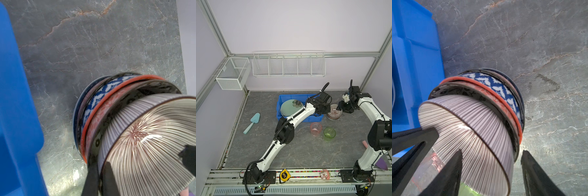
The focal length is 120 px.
How far would my fingertips travel in a straight line to get to the striped bowl near [146, 145]? Reply in plain English. Answer: The striped bowl near [146, 145] sits 0.075 m from the gripper's fingertips.
